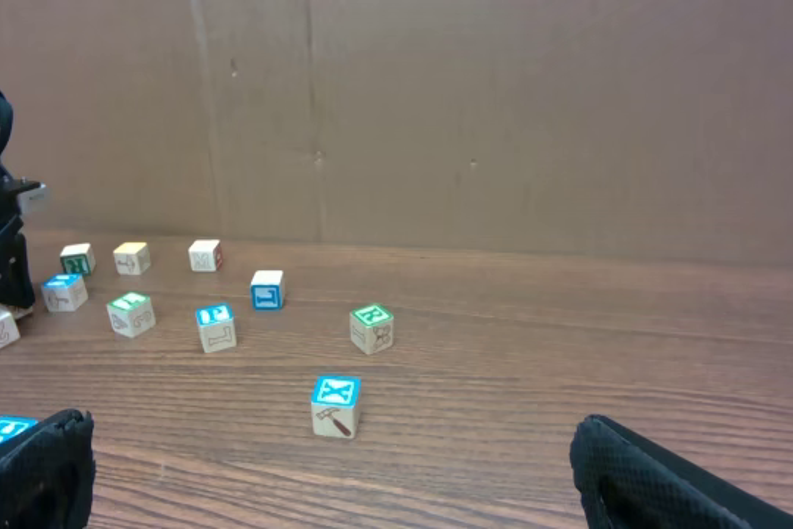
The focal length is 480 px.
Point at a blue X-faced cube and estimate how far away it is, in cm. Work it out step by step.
Pixel: (269, 278)
Endpoints: (268, 271), (268, 309)
Size in pixels = 309 - 271 = 38 px
True size ≈ 3.9 cm
Distance = focal length * true size / size in pixels = 480 * 3.9 / 38 = 49.3 cm
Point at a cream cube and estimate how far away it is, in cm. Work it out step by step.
Pixel: (132, 318)
Endpoints: (125, 293), (137, 336)
Size in pixels = sqrt((137 - 125)^2 + (336 - 293)^2) = 45 px
True size ≈ 4.3 cm
Distance = focal length * true size / size in pixels = 480 * 4.3 / 45 = 45.9 cm
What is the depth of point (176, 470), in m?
0.313
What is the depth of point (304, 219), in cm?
64.6
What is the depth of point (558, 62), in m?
0.506
